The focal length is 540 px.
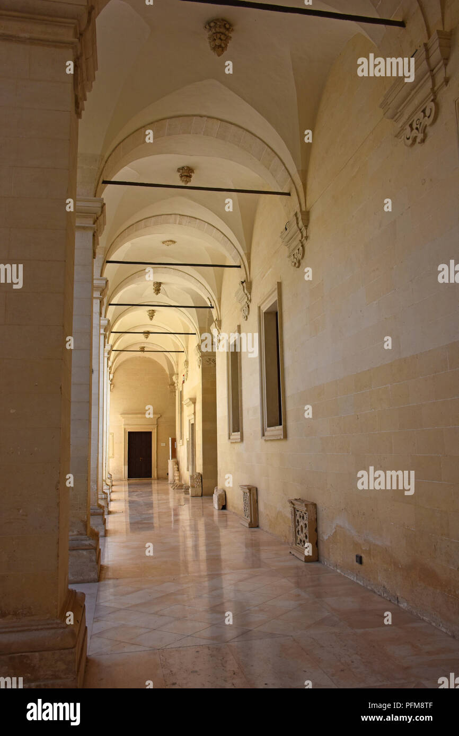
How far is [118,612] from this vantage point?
15.8 feet

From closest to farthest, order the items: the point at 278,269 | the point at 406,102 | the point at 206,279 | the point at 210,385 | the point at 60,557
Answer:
the point at 60,557, the point at 406,102, the point at 278,269, the point at 206,279, the point at 210,385

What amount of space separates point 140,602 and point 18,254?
3.60 metres

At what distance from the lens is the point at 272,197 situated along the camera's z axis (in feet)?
30.9

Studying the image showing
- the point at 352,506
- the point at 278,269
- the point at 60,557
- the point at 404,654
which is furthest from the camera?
the point at 278,269

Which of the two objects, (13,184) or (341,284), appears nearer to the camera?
(13,184)

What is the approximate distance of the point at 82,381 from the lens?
20.9 feet

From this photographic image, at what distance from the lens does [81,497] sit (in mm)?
5906

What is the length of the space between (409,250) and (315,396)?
2.79 m

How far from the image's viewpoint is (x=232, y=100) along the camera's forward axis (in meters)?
7.56

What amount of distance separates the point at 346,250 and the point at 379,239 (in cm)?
82

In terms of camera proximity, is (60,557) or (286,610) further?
(286,610)

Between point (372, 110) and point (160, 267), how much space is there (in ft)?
31.2

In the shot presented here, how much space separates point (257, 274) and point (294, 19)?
15.8 feet

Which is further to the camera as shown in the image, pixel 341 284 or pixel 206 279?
pixel 206 279

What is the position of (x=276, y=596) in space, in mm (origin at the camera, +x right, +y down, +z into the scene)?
(458, 2233, 5246)

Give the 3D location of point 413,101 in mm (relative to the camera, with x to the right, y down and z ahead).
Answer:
(1580, -2285, 4609)

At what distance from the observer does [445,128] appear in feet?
14.0

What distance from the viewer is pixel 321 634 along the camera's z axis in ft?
13.5

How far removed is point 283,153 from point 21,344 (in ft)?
19.7

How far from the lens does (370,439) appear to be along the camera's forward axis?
5516 millimetres

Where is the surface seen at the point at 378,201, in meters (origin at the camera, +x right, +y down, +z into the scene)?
(1.50, -1.67, 5.39)

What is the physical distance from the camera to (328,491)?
659 cm
